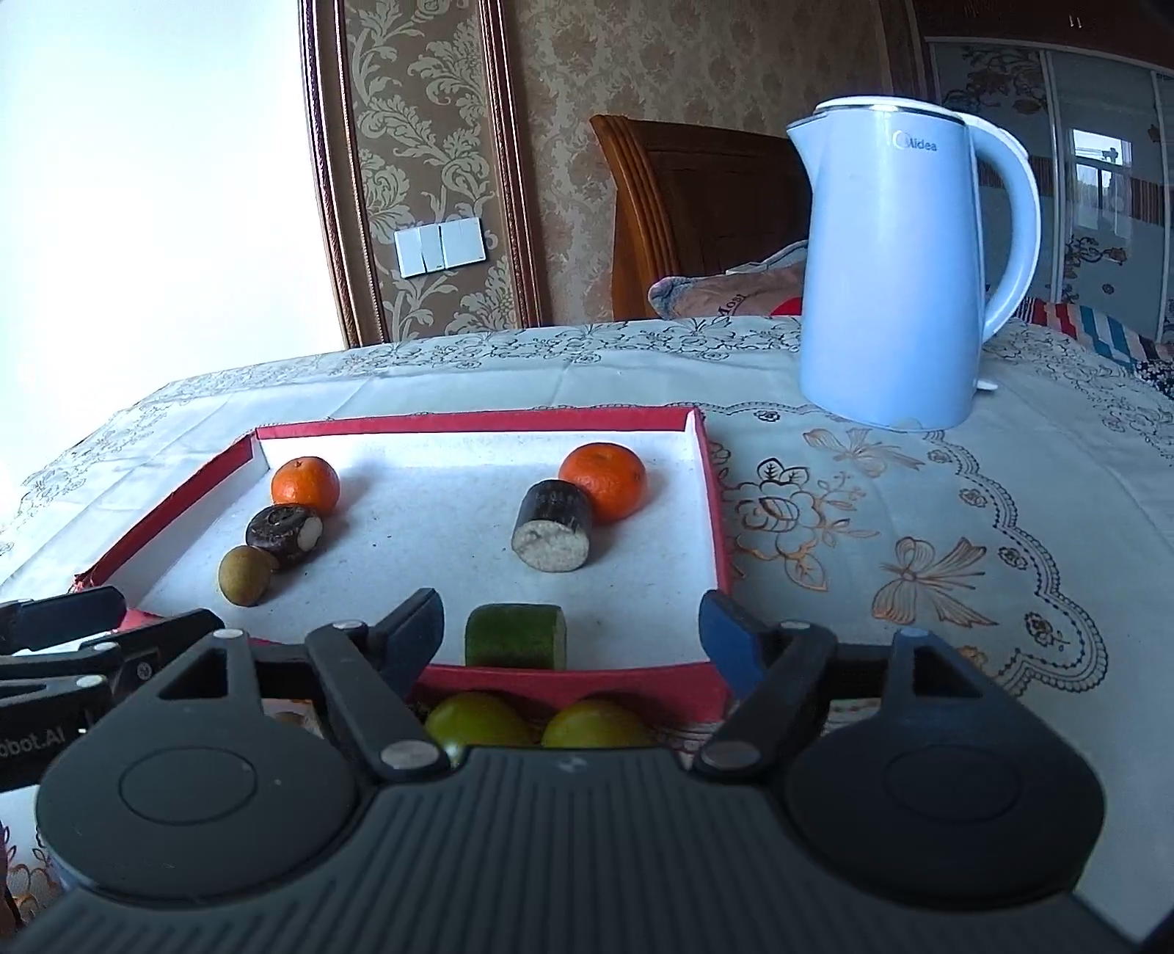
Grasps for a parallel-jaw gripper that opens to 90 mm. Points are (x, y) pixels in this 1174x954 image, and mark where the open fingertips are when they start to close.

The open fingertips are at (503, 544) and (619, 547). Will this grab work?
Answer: Yes

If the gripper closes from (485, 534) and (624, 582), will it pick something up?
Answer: Yes

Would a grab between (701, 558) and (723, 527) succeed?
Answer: No

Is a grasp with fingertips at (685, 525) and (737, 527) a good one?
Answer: Yes

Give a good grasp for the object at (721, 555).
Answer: [[685, 542], [742, 542]]

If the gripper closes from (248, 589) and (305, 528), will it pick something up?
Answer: No

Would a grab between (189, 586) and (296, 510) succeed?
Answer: No

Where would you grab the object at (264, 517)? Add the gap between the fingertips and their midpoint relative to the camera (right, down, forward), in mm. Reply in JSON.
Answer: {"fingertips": [[206, 600], [343, 528]], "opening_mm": 88, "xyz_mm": [-155, 52, 255]}

